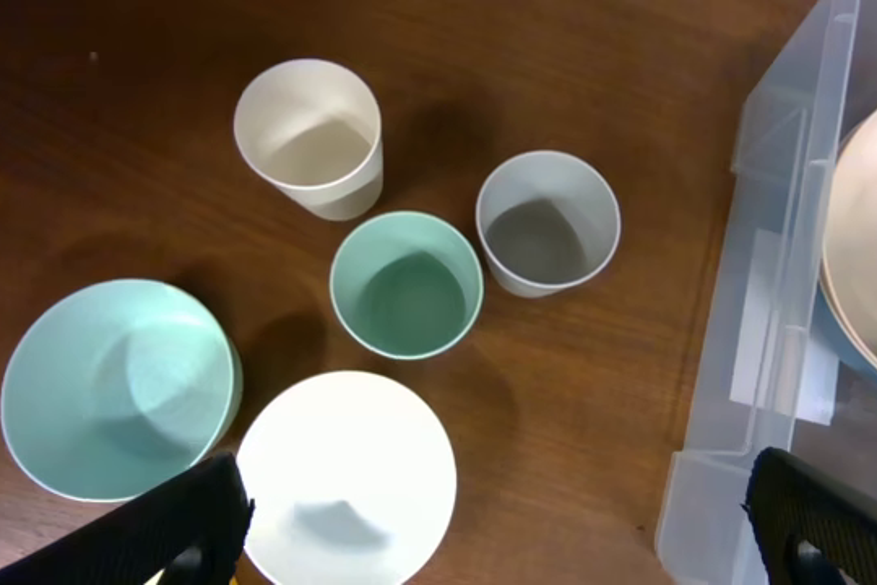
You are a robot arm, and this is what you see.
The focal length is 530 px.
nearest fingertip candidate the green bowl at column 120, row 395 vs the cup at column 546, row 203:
the cup
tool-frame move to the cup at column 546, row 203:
2.8 cm right, 2.6 cm down, 26.4 cm forward
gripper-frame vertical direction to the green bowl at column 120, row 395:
down
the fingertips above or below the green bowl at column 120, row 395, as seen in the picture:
below
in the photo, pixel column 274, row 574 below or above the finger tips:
below
